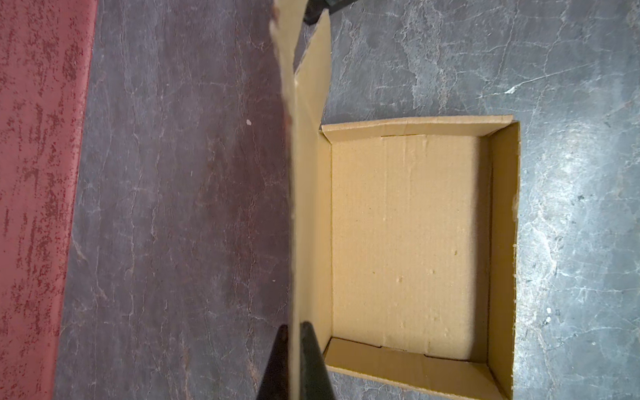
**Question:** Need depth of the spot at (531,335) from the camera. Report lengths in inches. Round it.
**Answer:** Approximately 10 in.

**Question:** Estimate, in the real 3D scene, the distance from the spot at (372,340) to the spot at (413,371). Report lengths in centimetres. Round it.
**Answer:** ~4 cm

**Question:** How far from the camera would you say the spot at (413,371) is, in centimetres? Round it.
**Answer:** The depth is 24 cm.

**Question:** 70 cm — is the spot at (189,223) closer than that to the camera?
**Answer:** yes

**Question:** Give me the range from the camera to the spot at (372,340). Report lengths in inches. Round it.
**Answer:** Depth: 11 in.

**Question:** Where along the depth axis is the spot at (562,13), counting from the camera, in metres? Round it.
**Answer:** 0.22 m, roughly.

